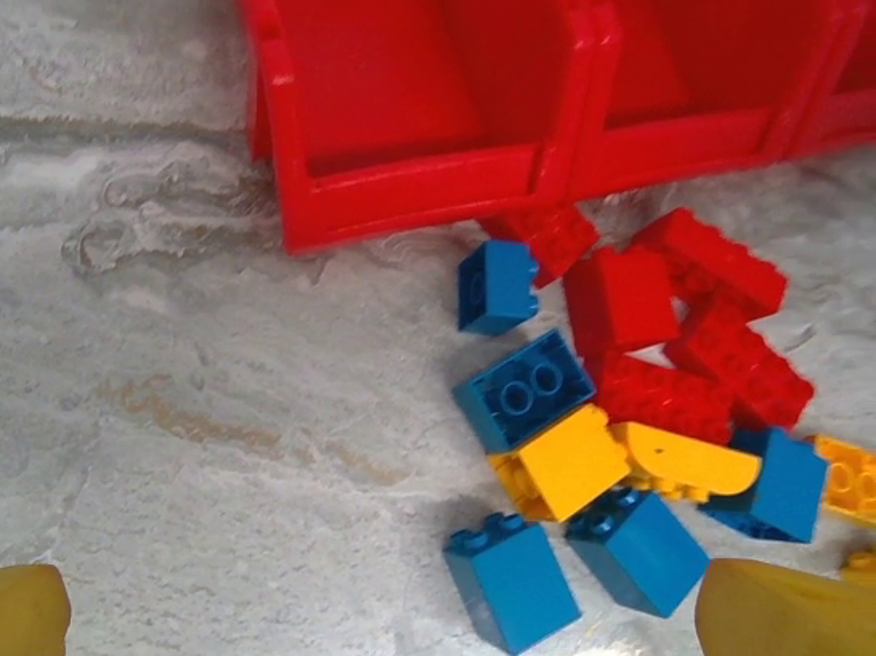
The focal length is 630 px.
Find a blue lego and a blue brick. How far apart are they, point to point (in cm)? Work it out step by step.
Blue lego: pixel (507, 573), depth ≈ 22.9 cm
Blue brick: pixel (535, 385), depth ≈ 25.5 cm
Offset across the image ≈ 7.0 cm
Depth offset = 25.5 - 22.9 = 2.6 cm
Total distance = √(offset across the image² + depth offset²) = √(7.0² + 2.6²) = 7.5 cm
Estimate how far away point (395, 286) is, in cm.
27.4
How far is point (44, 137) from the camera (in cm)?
25.3
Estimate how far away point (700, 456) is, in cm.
25.5
